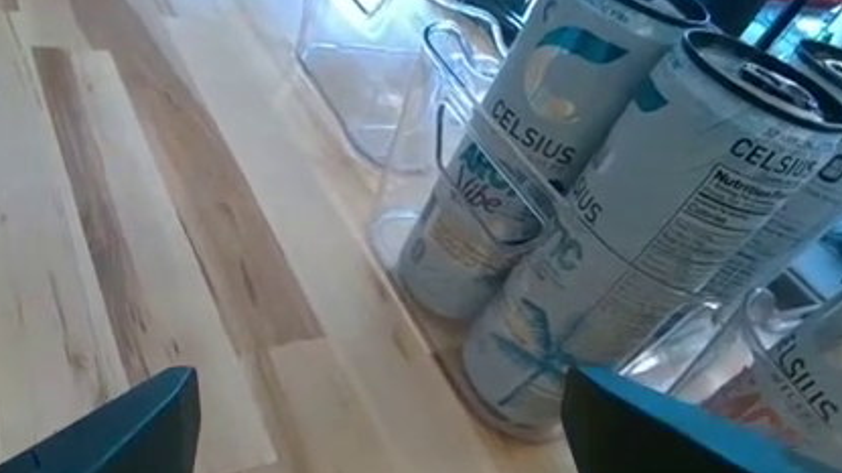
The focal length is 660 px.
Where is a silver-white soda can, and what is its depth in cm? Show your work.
Pixel: (729, 128)
Opposite edges: (625, 259), (782, 63)
Apparent span = √((782 − 625)² + (259 − 63)²) = 251 px
Physical span ≈ 7.7 cm
Depth = focal length × physical span / apparent span = 660 × 7.7 / 251 = 20.2 cm
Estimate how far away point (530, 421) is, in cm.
27.9
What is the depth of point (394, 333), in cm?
30.4
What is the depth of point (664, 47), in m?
0.212
